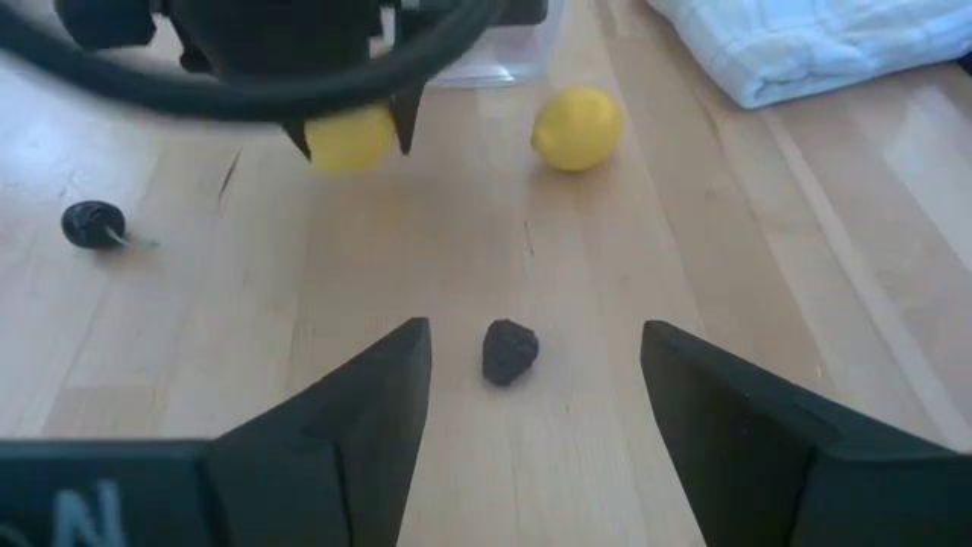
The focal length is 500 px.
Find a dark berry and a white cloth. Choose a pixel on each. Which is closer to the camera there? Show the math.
Dark berry: at (93, 219), depth ≈ 23.7 cm
White cloth: at (781, 50), depth ≈ 29.0 cm
Compare the depths: 23.7 < 29.0
Closer: dark berry
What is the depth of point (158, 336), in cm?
22.2
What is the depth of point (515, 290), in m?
0.236
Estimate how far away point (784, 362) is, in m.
0.215
